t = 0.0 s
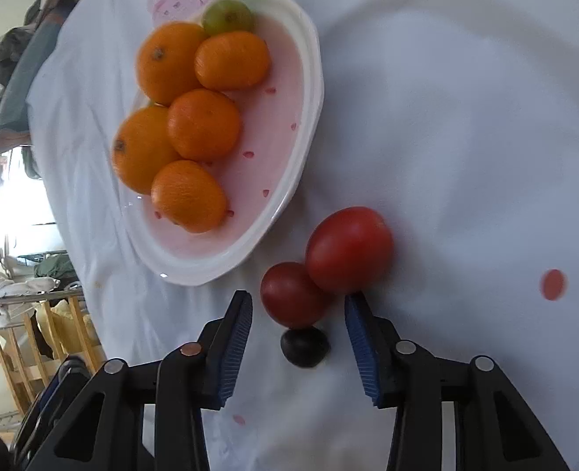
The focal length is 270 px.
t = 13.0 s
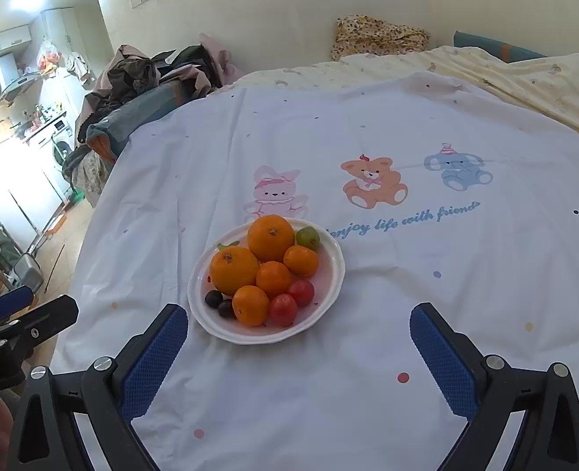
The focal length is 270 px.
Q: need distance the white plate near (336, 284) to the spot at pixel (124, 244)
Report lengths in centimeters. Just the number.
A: 36.8
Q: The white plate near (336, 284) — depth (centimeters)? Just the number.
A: 29.2
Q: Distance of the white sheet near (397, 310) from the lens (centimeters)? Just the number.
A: 26.4
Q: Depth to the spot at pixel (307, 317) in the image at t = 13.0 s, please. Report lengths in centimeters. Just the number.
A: 28.3
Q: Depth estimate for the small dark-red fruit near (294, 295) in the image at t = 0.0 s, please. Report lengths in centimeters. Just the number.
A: 11.5
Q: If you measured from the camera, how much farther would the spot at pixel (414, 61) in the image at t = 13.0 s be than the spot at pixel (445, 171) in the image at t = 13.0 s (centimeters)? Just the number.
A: 51.9
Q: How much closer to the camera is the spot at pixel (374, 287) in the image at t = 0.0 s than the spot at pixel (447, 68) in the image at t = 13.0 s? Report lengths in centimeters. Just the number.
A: 64.2
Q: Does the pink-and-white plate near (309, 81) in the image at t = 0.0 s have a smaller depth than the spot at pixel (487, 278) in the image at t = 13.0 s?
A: Yes.
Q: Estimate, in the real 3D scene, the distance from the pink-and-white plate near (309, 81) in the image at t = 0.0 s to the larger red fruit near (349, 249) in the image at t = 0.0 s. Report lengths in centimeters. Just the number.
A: 7.1
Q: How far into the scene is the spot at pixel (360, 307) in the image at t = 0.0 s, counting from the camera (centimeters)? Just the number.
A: 9.9
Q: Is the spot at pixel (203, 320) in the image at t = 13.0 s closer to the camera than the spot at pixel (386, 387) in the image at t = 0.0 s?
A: No.
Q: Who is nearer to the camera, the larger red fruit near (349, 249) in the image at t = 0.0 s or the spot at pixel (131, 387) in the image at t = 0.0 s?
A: spot at pixel (131, 387) in the image at t = 0.0 s
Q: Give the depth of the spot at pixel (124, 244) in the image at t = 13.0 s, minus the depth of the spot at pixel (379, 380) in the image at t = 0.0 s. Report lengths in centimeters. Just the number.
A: 35.0
